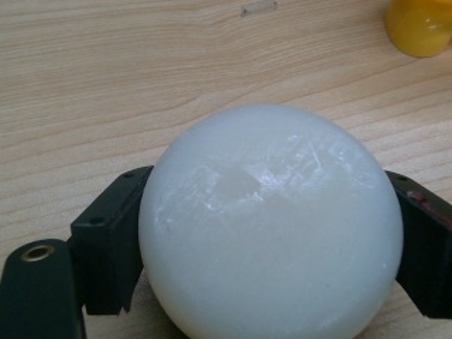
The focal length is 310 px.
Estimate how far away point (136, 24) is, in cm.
16.4
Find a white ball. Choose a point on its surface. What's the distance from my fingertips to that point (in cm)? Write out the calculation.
Where the fingertips would meet: at (256, 190), depth ≈ 11.4 cm
White ball: at (270, 229), depth ≈ 6.6 cm
Ahead = object depth − fingertip depth = 6.6 − 11.4 = -4.8 cm
Right of the fingertips ≈ -0.1 cm
Down from the fingertips ≈ 0.5 cm
Distance = √(ahead² + right² + down²) = √((-4.8)² + (-0.1)² + 0.5²) = 4.8 cm
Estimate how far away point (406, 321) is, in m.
0.097
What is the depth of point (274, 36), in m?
0.159
